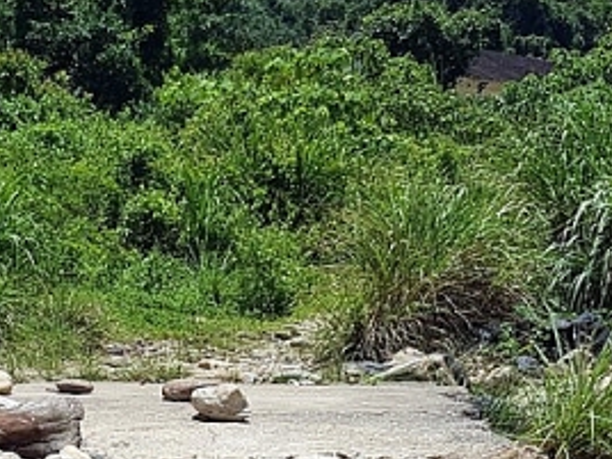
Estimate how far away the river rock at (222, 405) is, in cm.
722.3
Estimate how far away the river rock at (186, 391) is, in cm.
786.1
